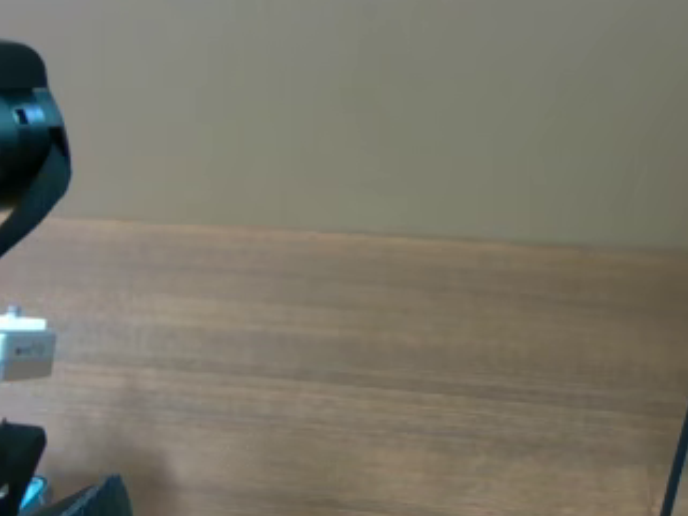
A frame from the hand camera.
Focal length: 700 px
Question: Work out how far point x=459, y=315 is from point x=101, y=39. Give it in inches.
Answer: 15.5 in

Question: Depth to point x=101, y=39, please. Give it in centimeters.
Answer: 64.2 cm

